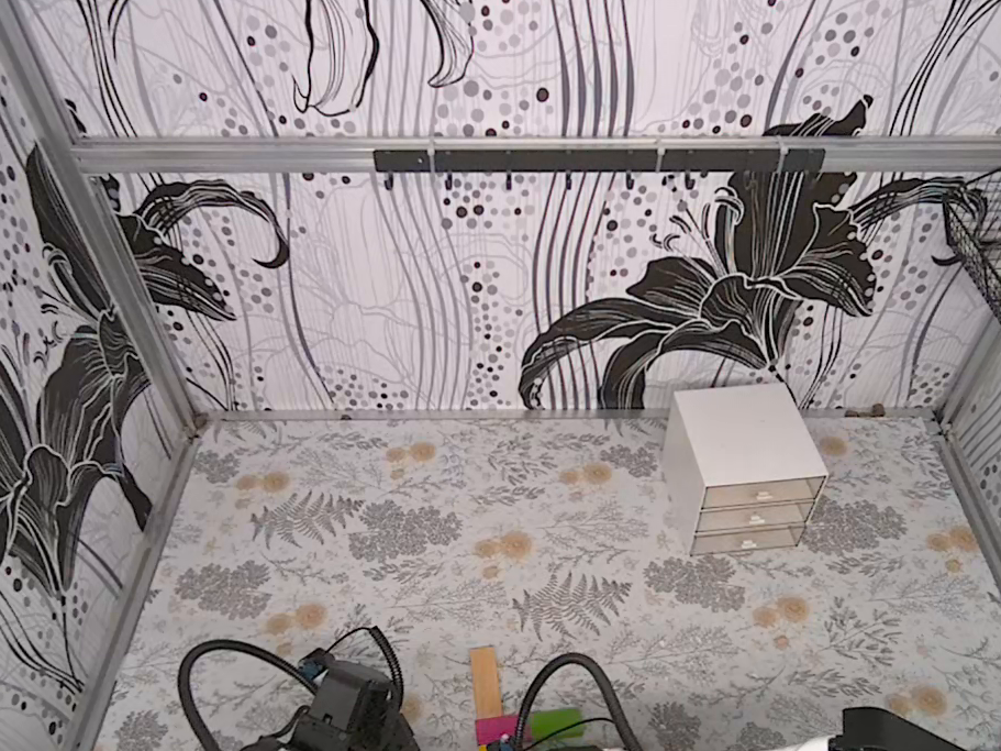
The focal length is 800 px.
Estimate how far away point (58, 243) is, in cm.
94.8
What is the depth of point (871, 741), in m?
0.475
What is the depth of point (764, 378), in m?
1.230
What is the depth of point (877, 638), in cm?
99.1
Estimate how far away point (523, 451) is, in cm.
119.9
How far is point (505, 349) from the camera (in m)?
1.195
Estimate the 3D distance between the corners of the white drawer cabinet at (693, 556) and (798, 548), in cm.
14.9
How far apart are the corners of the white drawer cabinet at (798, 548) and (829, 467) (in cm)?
14.3
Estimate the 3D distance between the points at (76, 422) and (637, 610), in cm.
73.5
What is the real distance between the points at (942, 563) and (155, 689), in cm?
100.9
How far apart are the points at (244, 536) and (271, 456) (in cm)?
14.7
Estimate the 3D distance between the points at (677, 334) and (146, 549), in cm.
82.3
